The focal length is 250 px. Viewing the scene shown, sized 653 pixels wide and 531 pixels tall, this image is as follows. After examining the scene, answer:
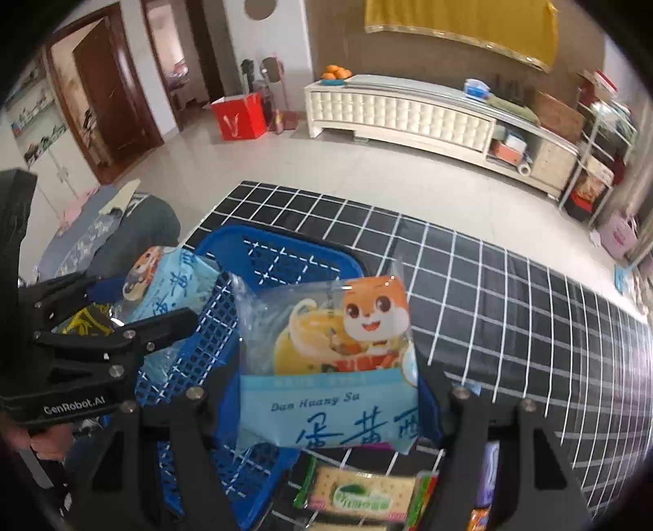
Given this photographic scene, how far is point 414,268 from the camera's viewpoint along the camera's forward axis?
346 mm

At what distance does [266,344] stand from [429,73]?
176.2 cm

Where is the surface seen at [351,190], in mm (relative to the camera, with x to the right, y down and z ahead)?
(113, -417, 1138)

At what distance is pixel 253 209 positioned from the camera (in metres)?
0.448

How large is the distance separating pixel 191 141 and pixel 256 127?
2.760ft

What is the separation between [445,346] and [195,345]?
298 mm

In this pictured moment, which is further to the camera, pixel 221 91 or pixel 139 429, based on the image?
pixel 221 91

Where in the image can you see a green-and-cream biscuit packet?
(359,494)

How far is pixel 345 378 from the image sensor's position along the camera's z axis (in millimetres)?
87

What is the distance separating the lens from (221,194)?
4.063ft

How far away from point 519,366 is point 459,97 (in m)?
1.372

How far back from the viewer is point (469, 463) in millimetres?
42

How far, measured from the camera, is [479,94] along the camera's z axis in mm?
878

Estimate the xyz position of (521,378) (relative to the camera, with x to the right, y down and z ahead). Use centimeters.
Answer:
(25.6, 13.3, 23.6)

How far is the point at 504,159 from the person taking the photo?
3.463ft

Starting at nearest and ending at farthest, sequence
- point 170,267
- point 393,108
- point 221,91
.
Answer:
1. point 170,267
2. point 393,108
3. point 221,91

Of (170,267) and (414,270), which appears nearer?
(170,267)

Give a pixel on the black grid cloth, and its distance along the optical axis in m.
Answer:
(510, 306), 0.294 m

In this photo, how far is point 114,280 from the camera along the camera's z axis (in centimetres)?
13.2
